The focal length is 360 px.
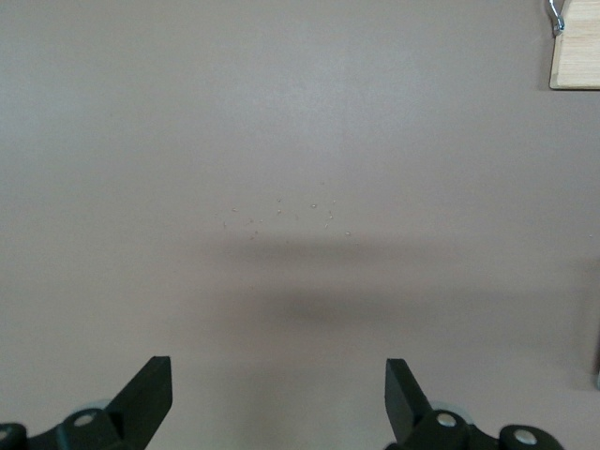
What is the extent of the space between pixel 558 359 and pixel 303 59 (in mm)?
546

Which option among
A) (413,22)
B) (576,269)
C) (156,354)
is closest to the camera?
(413,22)

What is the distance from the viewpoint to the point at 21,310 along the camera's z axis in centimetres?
56.9

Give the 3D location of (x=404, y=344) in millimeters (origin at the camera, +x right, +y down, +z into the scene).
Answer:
(148, 168, 527)

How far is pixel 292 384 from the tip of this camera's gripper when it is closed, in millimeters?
426

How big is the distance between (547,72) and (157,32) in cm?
50.5

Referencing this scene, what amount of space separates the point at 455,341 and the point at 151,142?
0.52 metres

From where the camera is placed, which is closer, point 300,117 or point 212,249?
point 300,117

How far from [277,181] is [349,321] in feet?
0.74

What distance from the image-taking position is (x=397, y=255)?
505 mm

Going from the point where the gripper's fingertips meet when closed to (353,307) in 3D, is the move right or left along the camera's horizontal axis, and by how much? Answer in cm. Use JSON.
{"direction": "right", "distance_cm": 8.4}

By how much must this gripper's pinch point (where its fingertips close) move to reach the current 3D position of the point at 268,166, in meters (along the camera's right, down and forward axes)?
(-0.037, -0.148, 0.335)

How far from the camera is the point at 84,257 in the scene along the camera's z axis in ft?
1.79

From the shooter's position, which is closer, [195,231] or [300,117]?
[300,117]

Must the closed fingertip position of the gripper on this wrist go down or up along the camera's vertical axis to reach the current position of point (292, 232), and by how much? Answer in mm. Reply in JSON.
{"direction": "up", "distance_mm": 57}

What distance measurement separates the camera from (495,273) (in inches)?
19.62

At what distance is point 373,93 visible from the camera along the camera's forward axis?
0.47 meters

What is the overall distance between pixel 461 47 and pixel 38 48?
1.856 feet

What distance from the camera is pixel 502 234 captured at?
0.49 metres

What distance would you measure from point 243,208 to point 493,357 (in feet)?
1.37

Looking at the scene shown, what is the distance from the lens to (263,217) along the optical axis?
20.15 inches

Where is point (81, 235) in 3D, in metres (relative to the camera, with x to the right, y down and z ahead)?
(-0.332, 0.010, 0.540)

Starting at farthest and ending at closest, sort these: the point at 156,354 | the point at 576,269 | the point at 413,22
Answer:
1. the point at 156,354
2. the point at 576,269
3. the point at 413,22

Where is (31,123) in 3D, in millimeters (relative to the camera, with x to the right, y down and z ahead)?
(-389, -152, 516)

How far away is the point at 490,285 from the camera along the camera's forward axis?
0.50 meters

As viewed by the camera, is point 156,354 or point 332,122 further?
point 156,354

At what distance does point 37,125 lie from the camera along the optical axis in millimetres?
516
